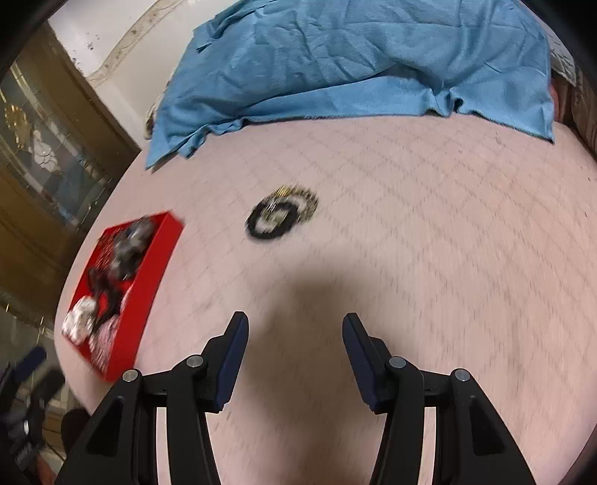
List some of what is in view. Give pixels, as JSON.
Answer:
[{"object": "hair tie", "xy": [282, 215]}]

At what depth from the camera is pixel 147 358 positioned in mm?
200

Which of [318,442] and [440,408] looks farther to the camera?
[318,442]

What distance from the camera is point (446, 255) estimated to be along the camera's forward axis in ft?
0.526

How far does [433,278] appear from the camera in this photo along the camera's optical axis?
156 mm

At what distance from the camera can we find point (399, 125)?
263 mm

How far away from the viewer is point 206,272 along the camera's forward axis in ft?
0.777

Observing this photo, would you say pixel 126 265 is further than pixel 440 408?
Yes

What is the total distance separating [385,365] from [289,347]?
4.18 inches

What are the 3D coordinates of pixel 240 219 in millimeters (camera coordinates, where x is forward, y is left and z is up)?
(260, 63, 44)

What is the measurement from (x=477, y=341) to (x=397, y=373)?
11.0 cm

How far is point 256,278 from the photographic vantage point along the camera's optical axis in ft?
0.694

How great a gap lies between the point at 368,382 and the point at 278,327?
4.57 inches

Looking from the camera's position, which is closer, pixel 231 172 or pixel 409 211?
pixel 409 211

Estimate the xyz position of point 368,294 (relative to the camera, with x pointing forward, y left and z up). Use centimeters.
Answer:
(16.9, -5.7, -2.8)

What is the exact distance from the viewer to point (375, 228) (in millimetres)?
197

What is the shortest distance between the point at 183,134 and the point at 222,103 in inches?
5.85

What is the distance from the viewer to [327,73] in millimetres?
304
